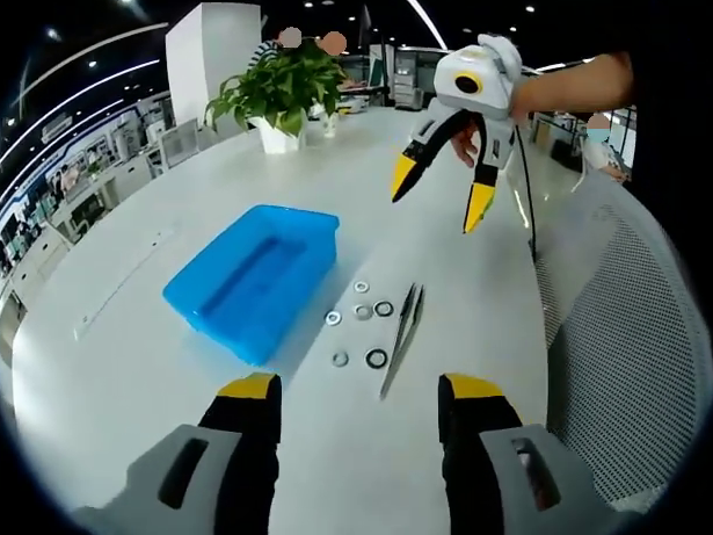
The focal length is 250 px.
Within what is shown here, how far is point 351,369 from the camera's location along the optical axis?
0.185 m

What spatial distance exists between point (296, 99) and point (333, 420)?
0.641 meters

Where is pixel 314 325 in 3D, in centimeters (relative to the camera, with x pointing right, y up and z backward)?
(-3.8, -5.3, -21.8)

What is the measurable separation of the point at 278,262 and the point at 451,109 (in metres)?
0.261

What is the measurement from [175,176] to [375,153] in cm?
69.1

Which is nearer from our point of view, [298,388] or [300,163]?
[298,388]

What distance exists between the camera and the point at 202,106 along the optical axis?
2.044 m

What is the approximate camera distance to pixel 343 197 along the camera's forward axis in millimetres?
398

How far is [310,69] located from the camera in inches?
18.47

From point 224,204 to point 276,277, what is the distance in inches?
10.35

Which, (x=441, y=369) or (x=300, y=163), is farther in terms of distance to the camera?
(x=300, y=163)

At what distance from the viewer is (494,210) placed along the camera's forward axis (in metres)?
0.362

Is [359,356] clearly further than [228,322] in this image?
No

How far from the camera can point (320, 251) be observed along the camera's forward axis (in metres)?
0.235

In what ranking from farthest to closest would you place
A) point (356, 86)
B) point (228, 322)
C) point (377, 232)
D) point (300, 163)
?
1. point (356, 86)
2. point (300, 163)
3. point (377, 232)
4. point (228, 322)

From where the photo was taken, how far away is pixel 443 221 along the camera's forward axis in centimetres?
33.7

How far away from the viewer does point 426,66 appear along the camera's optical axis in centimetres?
397.7

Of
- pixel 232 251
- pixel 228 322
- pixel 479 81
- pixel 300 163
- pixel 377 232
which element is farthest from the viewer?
pixel 300 163

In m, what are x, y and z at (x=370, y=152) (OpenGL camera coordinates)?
(0.036, 0.299, -0.589)

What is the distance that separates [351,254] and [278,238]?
0.101 m

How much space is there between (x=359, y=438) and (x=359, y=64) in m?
5.852

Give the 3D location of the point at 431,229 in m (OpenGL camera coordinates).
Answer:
(0.104, 0.053, -0.324)

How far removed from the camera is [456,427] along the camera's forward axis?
0.065m
